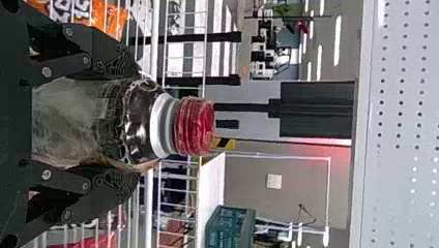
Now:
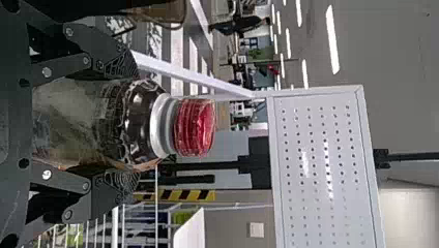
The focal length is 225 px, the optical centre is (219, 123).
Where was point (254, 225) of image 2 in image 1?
[271, 177]
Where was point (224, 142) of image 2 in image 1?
[250, 88]
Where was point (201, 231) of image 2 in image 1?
[221, 175]
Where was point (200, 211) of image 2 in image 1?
[221, 156]
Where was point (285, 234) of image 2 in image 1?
[368, 143]
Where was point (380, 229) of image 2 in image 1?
out of view
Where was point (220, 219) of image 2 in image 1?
[237, 168]
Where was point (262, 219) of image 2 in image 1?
[281, 171]
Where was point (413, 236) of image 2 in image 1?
out of view
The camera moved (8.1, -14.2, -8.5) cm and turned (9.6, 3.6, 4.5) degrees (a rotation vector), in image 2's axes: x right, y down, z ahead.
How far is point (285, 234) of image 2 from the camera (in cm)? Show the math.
Match in image 1: (368, 143)
Lens distortion: small
With the camera's turn undone = (368, 143) rotated by (-9.6, -3.6, -4.5) degrees = (354, 169)
Parallax in x = 354 - 285 = 69 px
Pixels from centre = 354 - 219 = 135 px
Depth = (focal length · move right - pixels from centre · move ahead) / parallax = (225 · 8.1 - 135 · (-8.5)) / 69 = (1822.5 - (-1147.5)) / 69 = 2970 / 69 = 43.0 cm
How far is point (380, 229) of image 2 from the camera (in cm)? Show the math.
Match in image 1: out of view, so can't triangulate
Depth ≈ 40.6 cm
